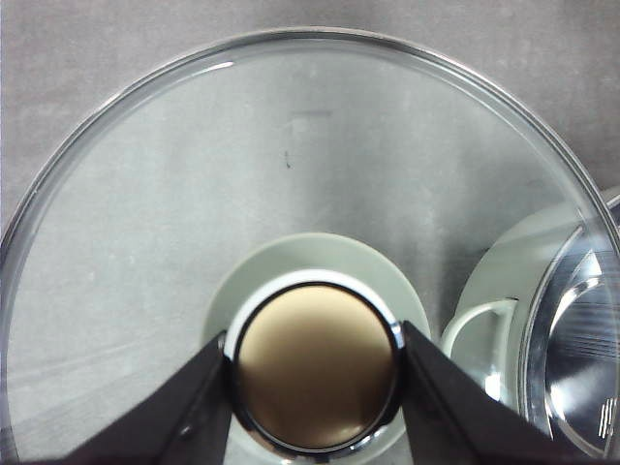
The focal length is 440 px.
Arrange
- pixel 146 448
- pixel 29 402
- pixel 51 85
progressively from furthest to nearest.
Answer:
pixel 51 85 → pixel 29 402 → pixel 146 448

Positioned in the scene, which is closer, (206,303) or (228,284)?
(228,284)

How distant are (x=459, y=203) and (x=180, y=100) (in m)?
0.265

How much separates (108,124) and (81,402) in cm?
29.8

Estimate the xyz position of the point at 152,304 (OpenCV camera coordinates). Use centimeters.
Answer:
(-14.4, 6.2, 37.3)

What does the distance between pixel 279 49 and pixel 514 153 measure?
11.25 inches

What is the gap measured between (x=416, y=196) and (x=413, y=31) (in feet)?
0.503

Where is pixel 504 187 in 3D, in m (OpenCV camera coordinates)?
(0.156, -0.038, 0.380)

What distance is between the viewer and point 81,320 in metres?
0.372

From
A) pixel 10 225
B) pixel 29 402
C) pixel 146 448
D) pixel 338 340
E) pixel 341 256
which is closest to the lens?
pixel 146 448

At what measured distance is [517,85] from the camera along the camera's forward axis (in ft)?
1.285

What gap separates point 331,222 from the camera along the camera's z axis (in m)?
0.379

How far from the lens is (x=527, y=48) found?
39.6 cm

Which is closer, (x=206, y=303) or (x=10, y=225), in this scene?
(x=10, y=225)

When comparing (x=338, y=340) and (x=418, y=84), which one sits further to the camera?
(x=418, y=84)

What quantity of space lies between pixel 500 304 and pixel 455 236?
129mm

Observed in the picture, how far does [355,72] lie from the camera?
39.9cm

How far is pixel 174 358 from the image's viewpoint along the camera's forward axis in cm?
36.7

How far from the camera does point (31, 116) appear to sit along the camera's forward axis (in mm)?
399

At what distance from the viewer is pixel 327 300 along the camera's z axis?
0.335 ft

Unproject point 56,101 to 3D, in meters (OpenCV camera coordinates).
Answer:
(-0.241, -0.119, 0.401)

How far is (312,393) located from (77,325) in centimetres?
34.3

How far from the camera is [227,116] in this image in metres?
0.396
